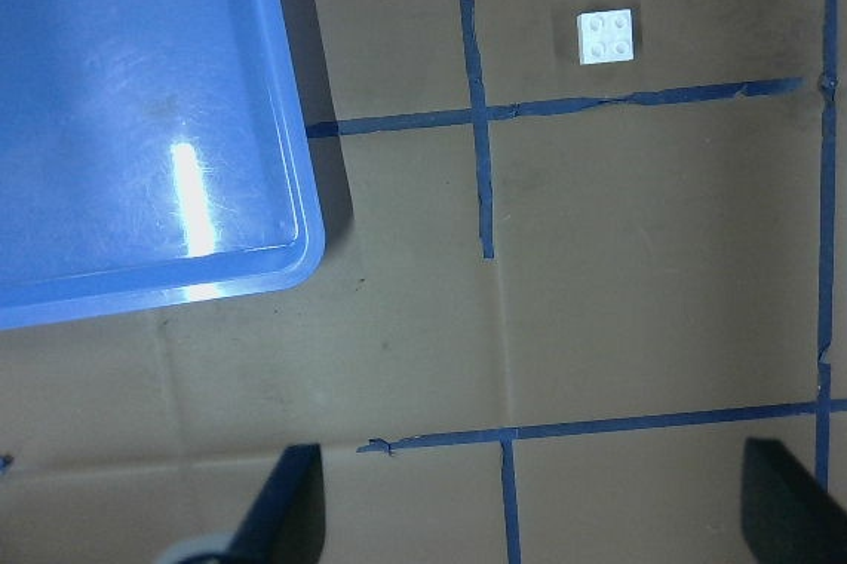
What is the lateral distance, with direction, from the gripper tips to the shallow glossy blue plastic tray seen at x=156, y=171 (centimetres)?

23.6 centimetres left.

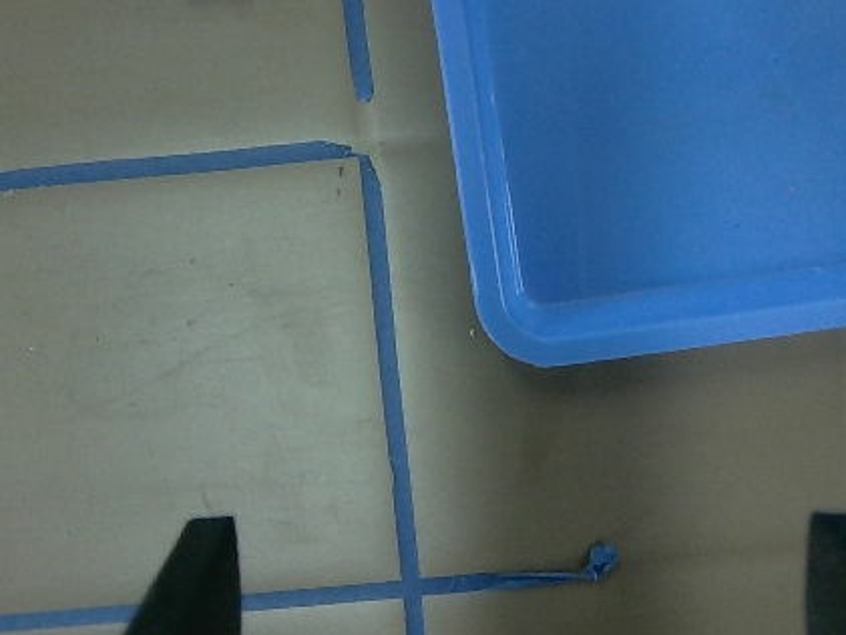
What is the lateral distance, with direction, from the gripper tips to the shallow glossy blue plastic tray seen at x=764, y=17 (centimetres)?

14.1 centimetres right.

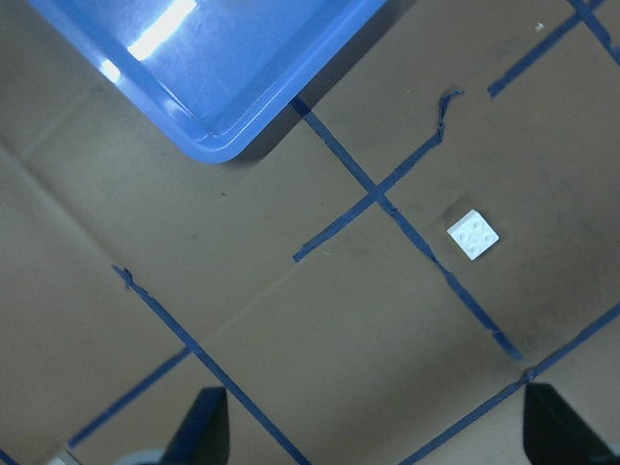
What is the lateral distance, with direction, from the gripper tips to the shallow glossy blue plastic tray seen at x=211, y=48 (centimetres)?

12.7 centimetres left.

